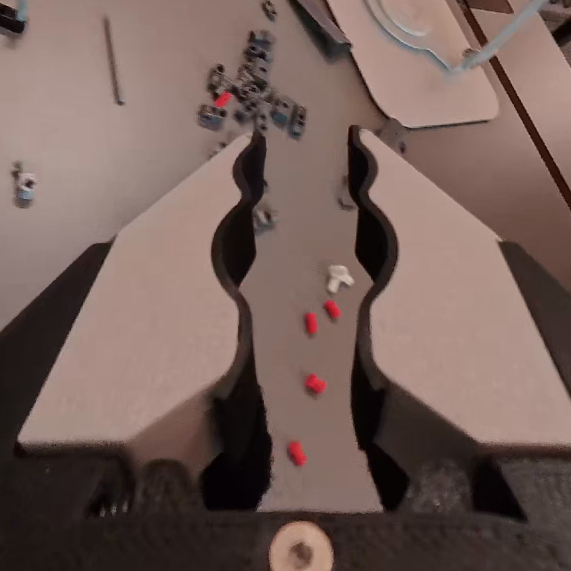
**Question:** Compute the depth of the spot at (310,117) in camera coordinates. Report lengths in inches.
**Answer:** About 13.5 in from the camera.

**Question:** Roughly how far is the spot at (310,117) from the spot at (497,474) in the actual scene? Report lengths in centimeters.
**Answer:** Close to 30.9 cm.

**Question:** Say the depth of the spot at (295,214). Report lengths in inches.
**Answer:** It's roughly 12.3 in from the lens.

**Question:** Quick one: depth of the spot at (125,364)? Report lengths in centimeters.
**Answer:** Its depth is about 7.6 cm.

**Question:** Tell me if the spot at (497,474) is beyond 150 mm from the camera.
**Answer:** no

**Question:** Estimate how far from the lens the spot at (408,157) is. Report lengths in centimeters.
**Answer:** I'd say 38.3 cm.

